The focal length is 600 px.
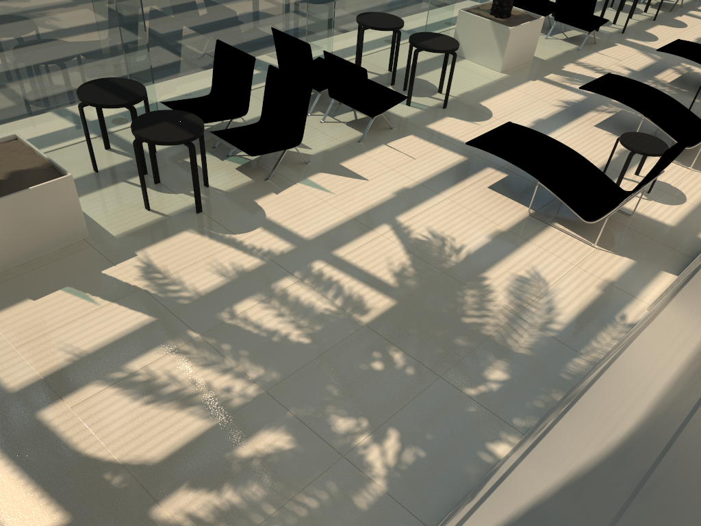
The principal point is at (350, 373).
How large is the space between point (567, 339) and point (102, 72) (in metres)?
5.75

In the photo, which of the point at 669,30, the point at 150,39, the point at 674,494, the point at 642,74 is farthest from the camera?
the point at 669,30

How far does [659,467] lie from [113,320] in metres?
5.12

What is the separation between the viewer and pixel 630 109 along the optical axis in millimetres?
8938

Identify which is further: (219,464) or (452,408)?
(452,408)

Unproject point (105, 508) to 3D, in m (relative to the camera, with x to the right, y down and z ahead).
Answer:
(-1.55, 0.85, 3.78)

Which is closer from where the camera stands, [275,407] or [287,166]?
[275,407]

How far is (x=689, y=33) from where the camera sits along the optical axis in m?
11.8

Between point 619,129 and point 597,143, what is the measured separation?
0.70 meters

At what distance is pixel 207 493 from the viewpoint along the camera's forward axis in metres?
3.91

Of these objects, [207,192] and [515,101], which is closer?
[207,192]

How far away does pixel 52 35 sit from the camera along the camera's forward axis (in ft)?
19.9

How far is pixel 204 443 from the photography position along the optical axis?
4181 millimetres

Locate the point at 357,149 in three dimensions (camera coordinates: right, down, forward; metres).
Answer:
(0.09, -2.76, 7.34)

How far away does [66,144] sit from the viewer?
679 centimetres

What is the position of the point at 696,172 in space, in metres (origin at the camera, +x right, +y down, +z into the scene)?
(4.45, -2.59, 7.68)

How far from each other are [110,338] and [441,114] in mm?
5756

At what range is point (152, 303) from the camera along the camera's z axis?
5.13m

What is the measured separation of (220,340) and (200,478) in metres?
1.33

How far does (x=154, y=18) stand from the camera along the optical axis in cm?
673

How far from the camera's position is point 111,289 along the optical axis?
5.20m

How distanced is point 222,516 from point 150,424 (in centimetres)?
93

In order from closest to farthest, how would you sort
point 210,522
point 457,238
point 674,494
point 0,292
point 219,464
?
point 674,494, point 210,522, point 219,464, point 0,292, point 457,238
